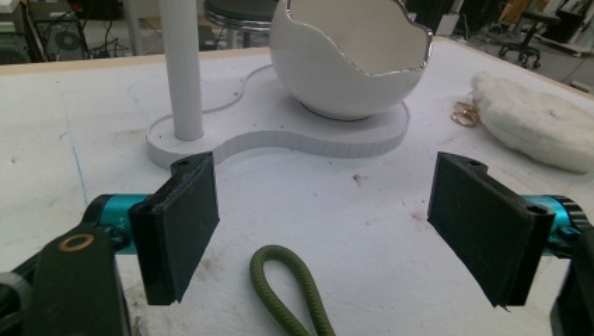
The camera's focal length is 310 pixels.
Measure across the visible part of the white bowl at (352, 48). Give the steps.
Real size ~ 13.0 cm
Edges: (272, 60), (427, 60)
Size in the image = 427 - 272 = 155 px
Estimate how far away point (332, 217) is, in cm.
20.1
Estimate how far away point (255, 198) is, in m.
0.204
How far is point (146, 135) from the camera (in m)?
0.239
